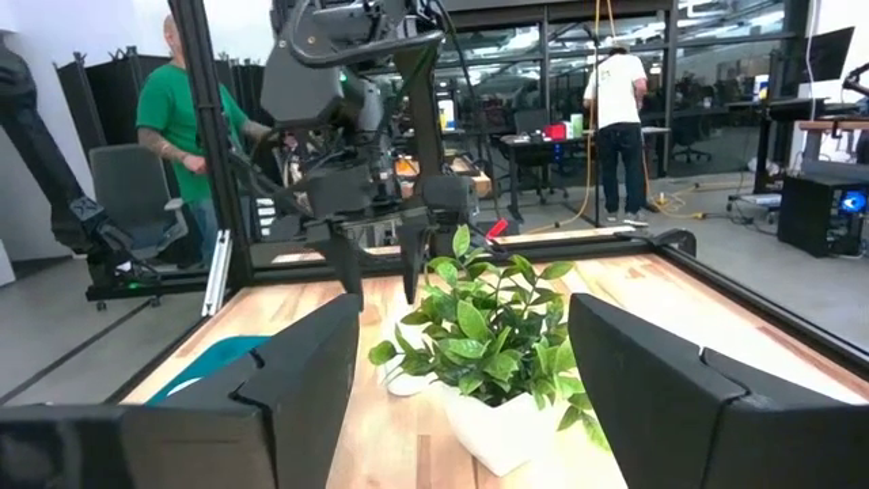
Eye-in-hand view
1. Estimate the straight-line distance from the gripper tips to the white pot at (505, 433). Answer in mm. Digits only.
252
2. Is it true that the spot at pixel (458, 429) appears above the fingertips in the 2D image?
no
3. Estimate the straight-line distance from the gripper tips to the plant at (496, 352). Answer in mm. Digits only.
202
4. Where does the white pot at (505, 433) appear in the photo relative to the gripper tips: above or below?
below
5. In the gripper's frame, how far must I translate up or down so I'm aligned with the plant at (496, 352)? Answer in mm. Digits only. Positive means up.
-118
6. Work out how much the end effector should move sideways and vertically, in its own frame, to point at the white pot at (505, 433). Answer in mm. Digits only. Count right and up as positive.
44, -189
